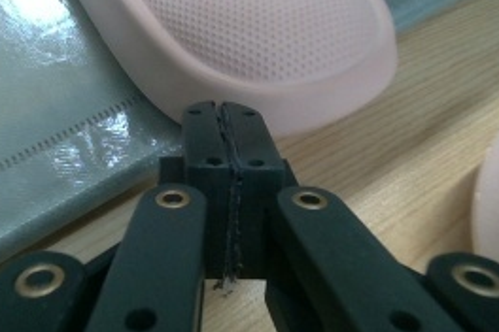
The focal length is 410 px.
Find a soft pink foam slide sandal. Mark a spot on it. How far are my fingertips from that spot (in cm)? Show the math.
Where the fingertips would meet: at (227, 150), depth ≈ 11.2 cm
Soft pink foam slide sandal: at (237, 8), depth ≈ 12.8 cm
Ahead = object depth − fingertip depth = 12.8 − 11.2 = 1.6 cm
Right of the fingertips ≈ 0.4 cm
Down from the fingertips ≈ -4.4 cm
Total distance = √(ahead² + right² + down²) = √(1.6² + 0.4² + (-4.4)²) = 4.7 cm
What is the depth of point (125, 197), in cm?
13.2
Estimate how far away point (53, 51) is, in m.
0.156
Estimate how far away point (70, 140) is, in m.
0.137
